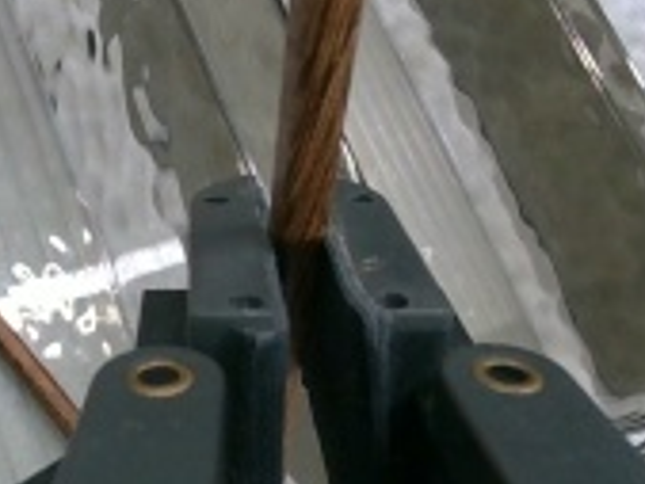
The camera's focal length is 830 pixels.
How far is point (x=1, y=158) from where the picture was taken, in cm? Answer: 23.6 centimetres
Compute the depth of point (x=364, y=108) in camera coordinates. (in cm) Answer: 35.4 centimetres
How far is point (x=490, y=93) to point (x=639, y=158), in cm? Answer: 6.9 centimetres
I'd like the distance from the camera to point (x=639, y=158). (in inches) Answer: 12.8 inches
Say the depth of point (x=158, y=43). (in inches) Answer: 8.2 inches
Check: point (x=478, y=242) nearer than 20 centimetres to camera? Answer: no
